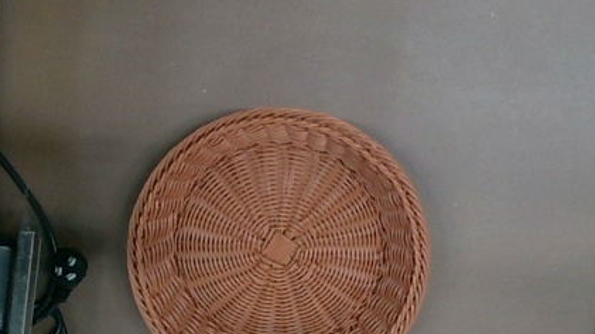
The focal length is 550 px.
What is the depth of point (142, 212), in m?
0.519
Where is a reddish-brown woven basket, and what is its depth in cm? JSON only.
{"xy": [279, 239], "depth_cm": 55.7}
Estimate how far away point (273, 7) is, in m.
0.541
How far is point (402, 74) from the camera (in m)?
0.552
